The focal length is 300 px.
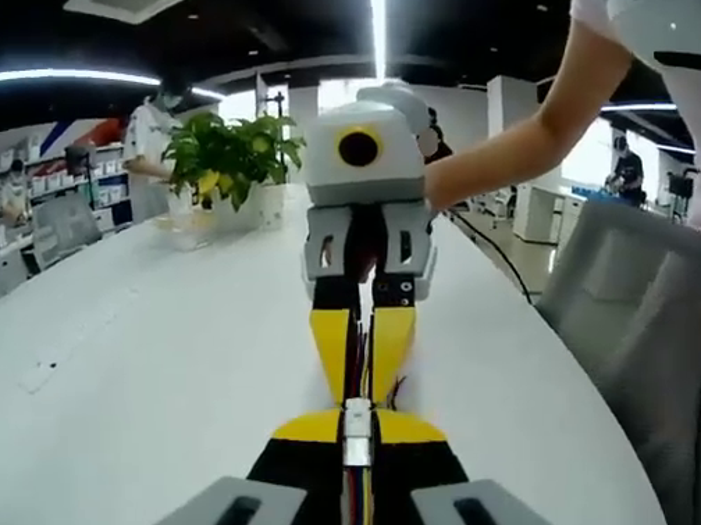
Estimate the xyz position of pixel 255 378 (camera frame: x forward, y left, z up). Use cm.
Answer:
(23.3, 8.4, -10.1)

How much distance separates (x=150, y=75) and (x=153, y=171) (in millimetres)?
4197

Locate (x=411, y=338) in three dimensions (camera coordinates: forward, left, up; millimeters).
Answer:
(141, -30, -38)

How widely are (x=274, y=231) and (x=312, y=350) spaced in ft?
1.609

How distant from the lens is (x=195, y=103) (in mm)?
4961

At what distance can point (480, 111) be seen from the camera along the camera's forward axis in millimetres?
4772

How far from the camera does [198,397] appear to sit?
0.671ft

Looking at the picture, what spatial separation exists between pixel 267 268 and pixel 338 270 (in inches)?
13.47

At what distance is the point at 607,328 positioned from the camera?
220 millimetres

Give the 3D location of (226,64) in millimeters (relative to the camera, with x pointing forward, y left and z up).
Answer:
(3882, 2179, 3427)

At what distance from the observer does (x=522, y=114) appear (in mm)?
3927

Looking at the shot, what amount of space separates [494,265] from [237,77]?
5.751 meters

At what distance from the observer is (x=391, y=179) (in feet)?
0.582

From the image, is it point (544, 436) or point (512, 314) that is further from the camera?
point (512, 314)

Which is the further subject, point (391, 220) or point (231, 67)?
point (231, 67)

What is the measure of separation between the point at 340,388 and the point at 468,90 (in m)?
6.123

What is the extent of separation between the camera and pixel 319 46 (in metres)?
3.779

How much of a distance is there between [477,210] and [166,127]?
15.294ft

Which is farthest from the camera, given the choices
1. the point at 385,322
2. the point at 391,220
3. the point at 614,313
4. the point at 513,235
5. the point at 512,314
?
the point at 513,235

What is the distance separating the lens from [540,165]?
0.985 feet

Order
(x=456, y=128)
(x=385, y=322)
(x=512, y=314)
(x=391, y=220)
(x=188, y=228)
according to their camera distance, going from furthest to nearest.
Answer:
(x=456, y=128), (x=188, y=228), (x=512, y=314), (x=391, y=220), (x=385, y=322)

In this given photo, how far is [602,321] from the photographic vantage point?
22.7cm

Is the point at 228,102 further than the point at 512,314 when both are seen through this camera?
Yes
